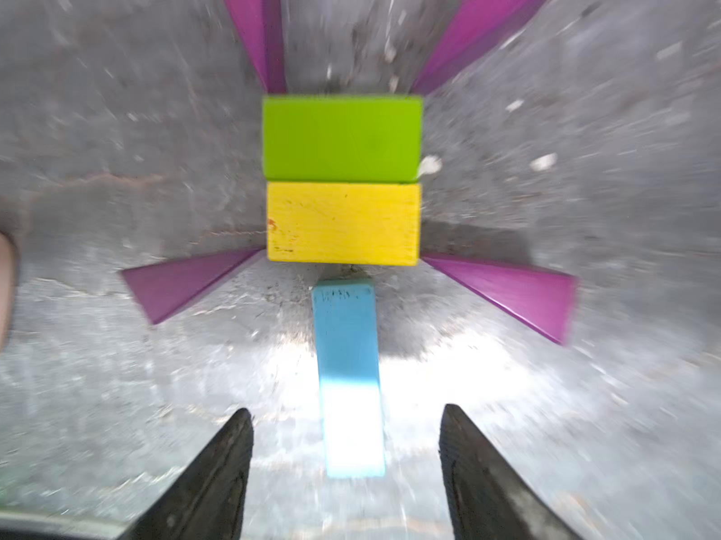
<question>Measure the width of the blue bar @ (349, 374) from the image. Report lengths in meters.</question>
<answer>0.028 meters.</answer>
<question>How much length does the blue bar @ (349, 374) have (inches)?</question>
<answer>3.6 inches.</answer>
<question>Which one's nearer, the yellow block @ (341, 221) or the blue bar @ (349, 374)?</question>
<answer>The yellow block.</answer>
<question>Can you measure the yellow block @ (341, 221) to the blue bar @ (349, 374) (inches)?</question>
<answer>2.6 inches.</answer>
